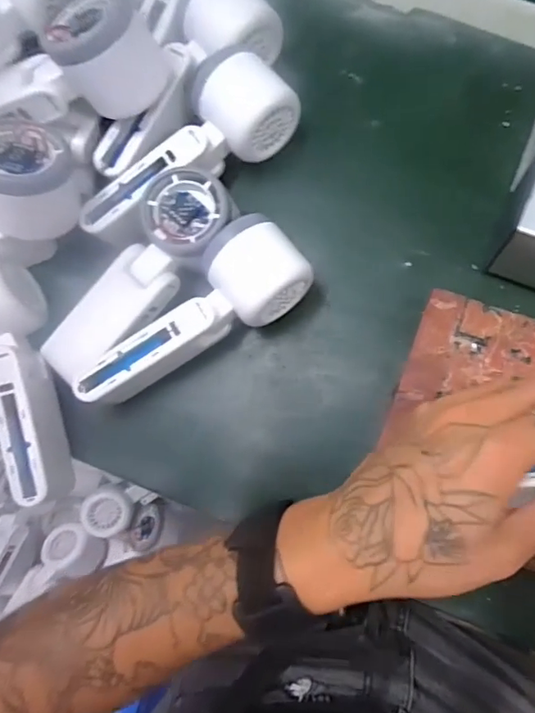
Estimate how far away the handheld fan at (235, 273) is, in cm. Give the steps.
Opposite edges: (270, 221), (88, 403)
Physical size ≈ 17.1 cm
Apparent size = √((270 − 88)² + (403 − 221)²) = 257 px
Focal length ≈ 520 px
Depth = focal length × physical size / apparent size = 520 × 17.1 / 257 = 34.6 cm
